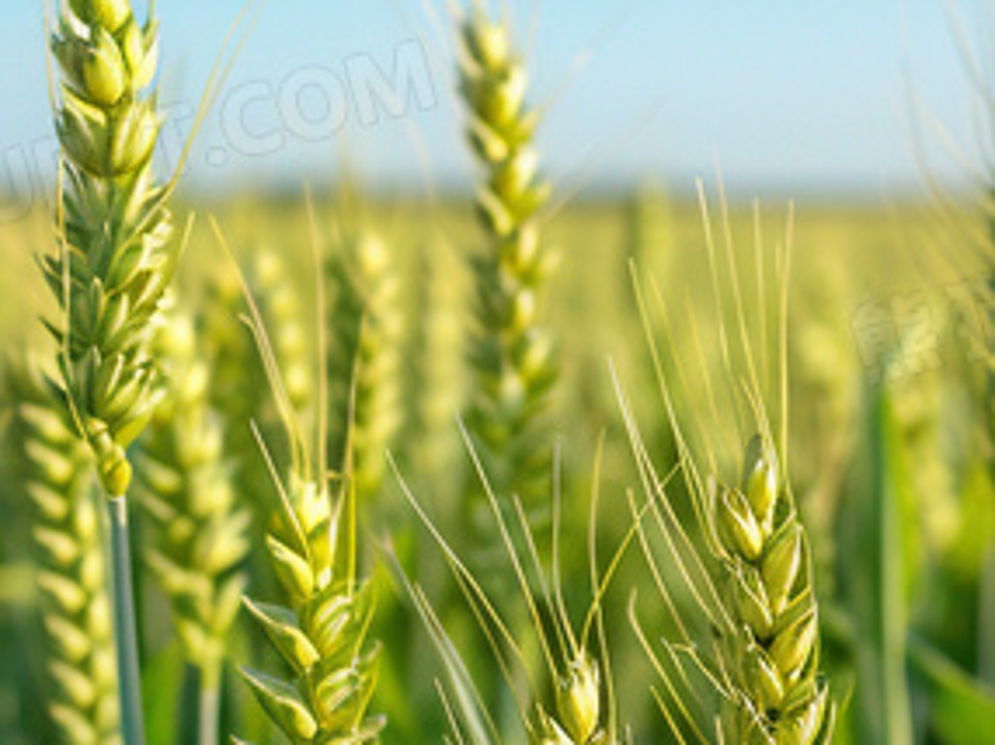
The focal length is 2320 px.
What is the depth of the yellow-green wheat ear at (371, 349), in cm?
53.5
